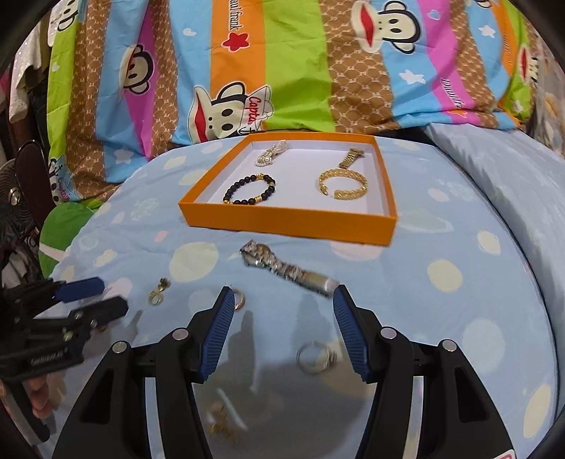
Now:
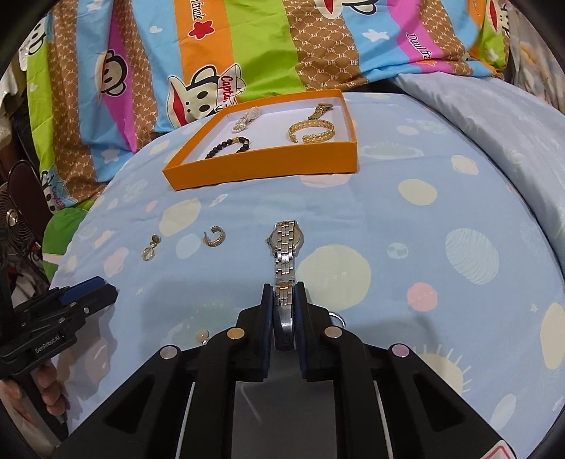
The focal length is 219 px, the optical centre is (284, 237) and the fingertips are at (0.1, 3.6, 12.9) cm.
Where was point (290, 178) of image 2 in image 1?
[320, 243]
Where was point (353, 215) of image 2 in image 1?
[382, 299]
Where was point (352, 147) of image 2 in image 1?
[390, 222]
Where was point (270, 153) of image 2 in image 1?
[302, 214]
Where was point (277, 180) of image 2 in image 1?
[305, 243]
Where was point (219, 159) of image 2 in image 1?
[243, 207]
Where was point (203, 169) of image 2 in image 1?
[224, 213]
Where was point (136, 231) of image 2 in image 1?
[142, 262]
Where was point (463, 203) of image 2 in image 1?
[484, 290]
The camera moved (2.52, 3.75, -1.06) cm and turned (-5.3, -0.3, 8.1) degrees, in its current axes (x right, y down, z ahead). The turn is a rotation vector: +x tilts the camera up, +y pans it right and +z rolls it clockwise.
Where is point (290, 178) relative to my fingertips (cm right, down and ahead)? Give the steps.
In image 1: (320, 243)
Lens distortion: small
Without the rotation = (320, 243) rotated by (5.3, 0.3, -8.1) degrees = (320, 218)
Parallax in y = 218 - 178 = 40 px
Pixels from centre = 218 - 237 = -19 px
Depth = (focal length * move down - pixels from centre * move ahead) / parallax = (219 * 3.75 - (-19) * (-1.06)) / 40 = (821.25 - 20.14) / 40 = 801.11 / 40 = 20.0 cm
Right of the camera: about 0.7 cm
Down from the camera: about -5.5 cm
Offset = (right, down, depth) - fingertips = (0.7, -5.5, 20.0) - (0.1, 3.6, 12.9) = (0.6, -9.1, 7.1) cm
Between the fingers? no
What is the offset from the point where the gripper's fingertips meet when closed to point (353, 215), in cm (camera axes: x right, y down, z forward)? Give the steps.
In image 1: (382, 299)
Lens distortion: too large to triangulate
Depth: about 15.6 cm
Right of the camera: about 5.2 cm
Down from the camera: about -1.7 cm
Offset = (right, down, depth) - fingertips = (5.2, -1.7, 15.6) - (0.1, 3.6, 12.9) = (5.1, -5.3, 2.7) cm
Between the fingers? no
